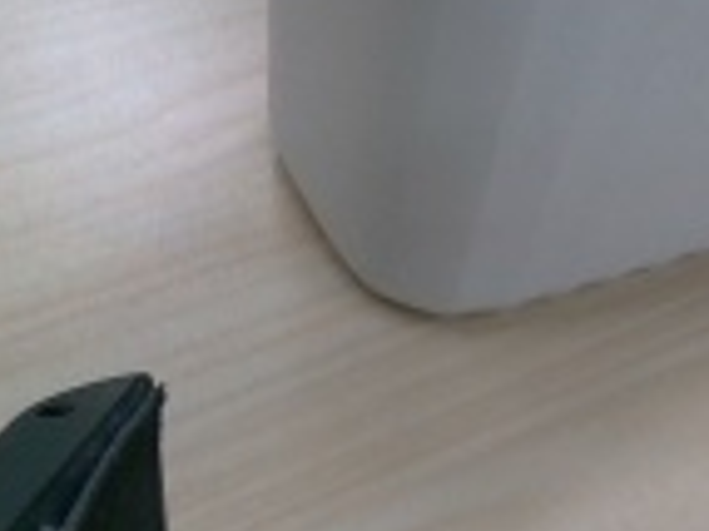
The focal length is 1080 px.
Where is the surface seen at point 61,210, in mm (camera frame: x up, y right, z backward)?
(9, -51, -196)

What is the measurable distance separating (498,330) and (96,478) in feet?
0.372

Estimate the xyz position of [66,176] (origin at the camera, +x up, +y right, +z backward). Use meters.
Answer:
(0.016, -0.052, -0.202)

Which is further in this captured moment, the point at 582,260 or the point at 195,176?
the point at 195,176

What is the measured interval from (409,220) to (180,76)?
0.250 ft

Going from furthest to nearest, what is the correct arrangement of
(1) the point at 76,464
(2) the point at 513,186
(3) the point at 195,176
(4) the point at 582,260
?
(3) the point at 195,176, (4) the point at 582,260, (2) the point at 513,186, (1) the point at 76,464

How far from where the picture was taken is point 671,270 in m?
0.202

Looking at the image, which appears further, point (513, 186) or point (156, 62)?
point (156, 62)

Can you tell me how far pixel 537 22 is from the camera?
5.55 inches

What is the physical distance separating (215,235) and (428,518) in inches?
2.62

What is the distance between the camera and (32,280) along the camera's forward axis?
0.605 ft

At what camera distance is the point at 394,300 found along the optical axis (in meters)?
0.184

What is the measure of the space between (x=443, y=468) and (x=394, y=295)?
0.033m

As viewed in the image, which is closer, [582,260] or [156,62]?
[582,260]

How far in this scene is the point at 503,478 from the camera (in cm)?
16.6

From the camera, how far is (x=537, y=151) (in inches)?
6.24

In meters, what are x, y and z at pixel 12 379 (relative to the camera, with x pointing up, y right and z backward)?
(-0.018, -0.053, -0.170)

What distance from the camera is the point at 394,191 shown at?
16.9 cm

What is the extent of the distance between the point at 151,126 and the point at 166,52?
24 mm

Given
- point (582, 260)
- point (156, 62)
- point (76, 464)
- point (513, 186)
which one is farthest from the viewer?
point (156, 62)

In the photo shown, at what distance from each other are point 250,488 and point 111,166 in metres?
0.074

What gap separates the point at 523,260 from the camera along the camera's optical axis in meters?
0.177

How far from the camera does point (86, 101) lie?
0.714 feet
